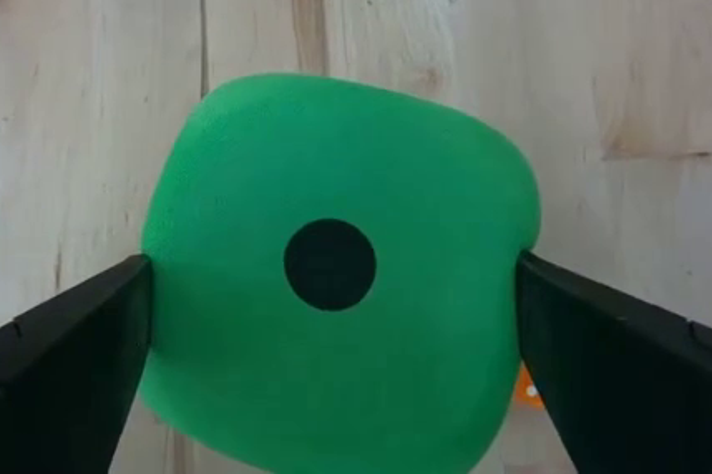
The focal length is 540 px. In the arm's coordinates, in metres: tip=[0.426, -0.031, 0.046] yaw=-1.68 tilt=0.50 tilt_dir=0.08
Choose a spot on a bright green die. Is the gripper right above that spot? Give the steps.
Bright green die: at (341, 227)
Going straight down, the gripper lands at: (334, 273)
Error right in the picture ~ 0.002 m
Error up in the picture ~ 0.008 m
Picture right, in the arm's axes = (cos(yaw), sin(yaw)) = (cos(-1.68), sin(-1.68)) = (-0.109, -0.994)
Picture up, in the arm's axes = (-sin(yaw), cos(yaw)) = (0.994, -0.109)
Move = error right * picture right + error up * picture up = 0.002 * (-0.109, -0.994) + 0.008 * (0.994, -0.109) = (0.008, -0.003) m
Target = tip + move = (0.426, -0.031) + (0.008, -0.003) = (0.434, -0.034) m
Length of the move = sqrt(0.008**2 + (-0.003)**2) = 0.009 m
Lined up (within 0.02 m)? 0.009 < 0.02, so yes
